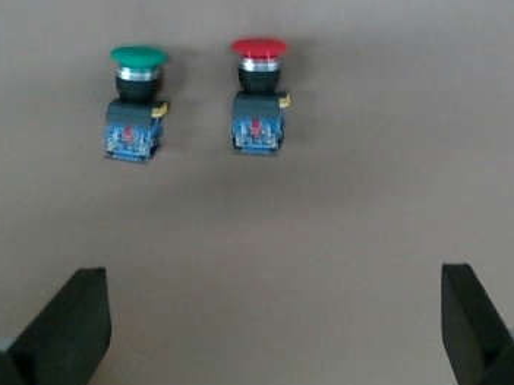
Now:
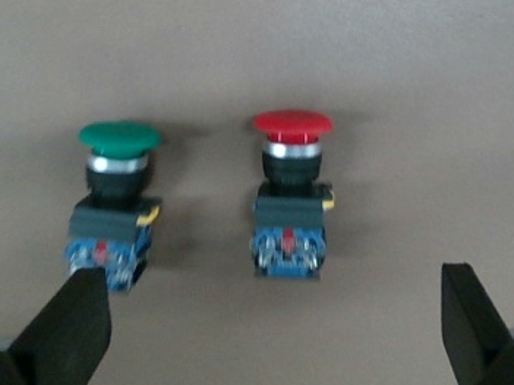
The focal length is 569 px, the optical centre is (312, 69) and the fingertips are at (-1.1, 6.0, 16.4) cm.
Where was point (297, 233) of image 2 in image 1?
[262, 124]
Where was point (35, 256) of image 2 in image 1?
[81, 140]
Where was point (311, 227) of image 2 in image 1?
[272, 120]
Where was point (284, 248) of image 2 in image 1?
[253, 133]
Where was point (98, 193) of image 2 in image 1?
[125, 95]
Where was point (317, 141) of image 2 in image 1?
[276, 59]
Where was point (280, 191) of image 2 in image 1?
[250, 94]
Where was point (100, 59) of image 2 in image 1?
[123, 0]
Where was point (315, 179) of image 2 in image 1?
[276, 87]
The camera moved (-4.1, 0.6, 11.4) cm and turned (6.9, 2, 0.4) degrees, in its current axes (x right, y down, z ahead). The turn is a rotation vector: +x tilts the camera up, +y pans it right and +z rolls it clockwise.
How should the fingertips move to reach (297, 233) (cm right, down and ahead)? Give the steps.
Same point in image 1: (262, 124)
Lens distortion: small
Corrected for the turn = (262, 124) rotated by (-6.9, -2, -0.4) degrees = (241, 195)
Shift in x = 241 − 297 = -56 px
Pixels from centre = 241 − 312 = -71 px
Depth = (focal length × move right − pixels from centre × move ahead) / shift = (569 × (-4.1) − (-71) × 11.4) / (-56) = (-2332.9 − (-809.4)) / (-56) = -1523.5 / (-56) = 27.2 cm
Right of the camera = (x − centre x) × depth / focal length = (297 − 312) × 27.2 / 569 = -0.7 cm
Down from the camera = (y − centre y) × depth / focal length = (233 − 69) × 27.2 / 569 = 7.8 cm
Offset = (right, down, depth) − fingertips = (-0.7, 7.8, 27.2) − (-1.1, 6.0, 16.4) = (0.4, 1.8, 10.8) cm
Between the fingers? no
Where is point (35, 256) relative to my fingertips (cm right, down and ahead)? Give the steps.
Same point in image 1: (81, 140)
Lens distortion: small
Corrected for the turn = (81, 140) rotated by (-6.9, -2, -0.4) degrees = (53, 214)
Shift in y = 214 − 256 = -42 px
Pixels from centre = 214 − 69 = 145 px
Depth = (focal length × move down − pixels from centre × move ahead) / shift = (569 × 0.6 − 145 × 11.4) / (-42) = (341.4 − 1653) / (-42) = -1311.6 / (-42) = 31.2 cm
Right of the camera ≈ -15.3 cm
Down from the camera ≈ 10.4 cm
Offset = (right, down, depth) − fingertips = (-15.3, 10.4, 31.2) − (-1.1, 6.0, 16.4) = (-14.2, 4.4, 14.8) cm
Between the fingers? no
